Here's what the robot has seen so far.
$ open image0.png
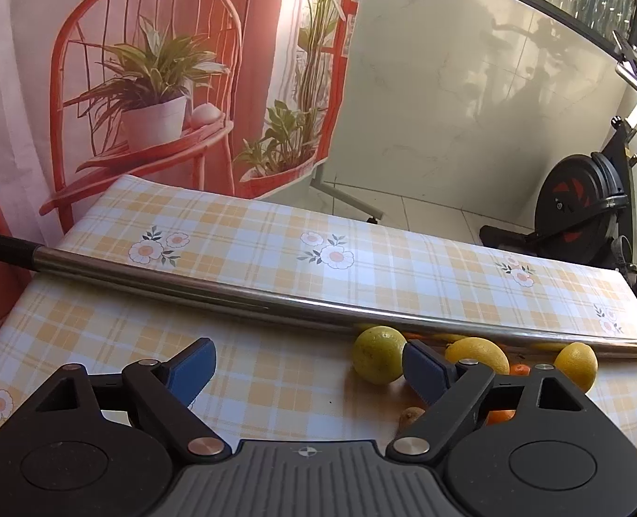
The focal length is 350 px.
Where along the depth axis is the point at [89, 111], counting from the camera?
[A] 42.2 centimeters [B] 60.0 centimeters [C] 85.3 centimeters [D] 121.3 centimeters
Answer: A
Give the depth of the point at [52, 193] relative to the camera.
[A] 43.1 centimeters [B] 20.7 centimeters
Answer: A
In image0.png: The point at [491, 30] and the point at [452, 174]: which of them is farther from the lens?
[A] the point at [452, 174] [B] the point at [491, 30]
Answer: A
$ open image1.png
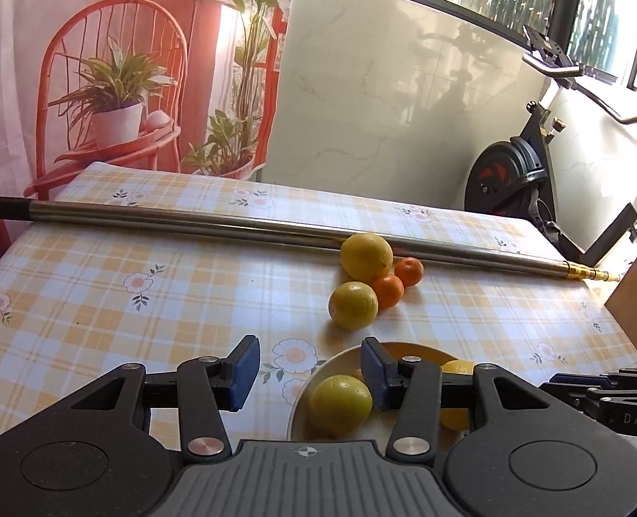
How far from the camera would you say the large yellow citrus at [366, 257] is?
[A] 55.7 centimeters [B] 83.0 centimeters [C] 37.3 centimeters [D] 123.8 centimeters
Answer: C
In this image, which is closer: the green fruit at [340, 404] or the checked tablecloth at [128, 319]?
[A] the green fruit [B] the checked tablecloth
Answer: A
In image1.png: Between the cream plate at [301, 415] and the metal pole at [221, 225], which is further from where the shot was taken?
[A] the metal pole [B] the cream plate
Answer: A
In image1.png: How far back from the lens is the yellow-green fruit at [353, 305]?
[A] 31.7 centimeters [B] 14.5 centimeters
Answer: A
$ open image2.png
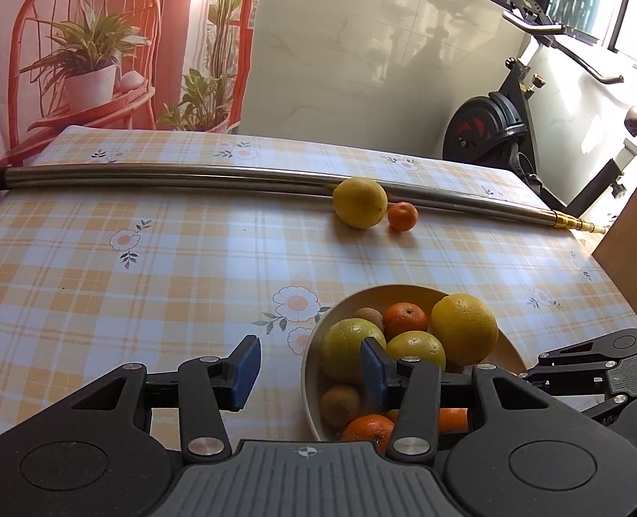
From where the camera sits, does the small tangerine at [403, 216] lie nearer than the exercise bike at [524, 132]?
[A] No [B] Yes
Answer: B
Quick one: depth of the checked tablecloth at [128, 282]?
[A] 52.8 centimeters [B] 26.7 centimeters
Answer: B
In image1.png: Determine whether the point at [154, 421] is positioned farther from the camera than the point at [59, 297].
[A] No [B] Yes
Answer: A
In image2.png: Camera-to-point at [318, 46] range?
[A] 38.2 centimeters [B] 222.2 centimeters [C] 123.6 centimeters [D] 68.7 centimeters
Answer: C
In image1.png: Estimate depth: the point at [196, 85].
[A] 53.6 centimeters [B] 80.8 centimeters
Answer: B
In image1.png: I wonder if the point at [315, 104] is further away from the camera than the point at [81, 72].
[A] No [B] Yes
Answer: B
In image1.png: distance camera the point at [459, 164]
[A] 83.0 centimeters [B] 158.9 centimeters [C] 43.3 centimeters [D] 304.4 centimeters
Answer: B
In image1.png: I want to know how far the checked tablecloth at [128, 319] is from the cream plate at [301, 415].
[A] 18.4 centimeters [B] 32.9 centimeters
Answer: A
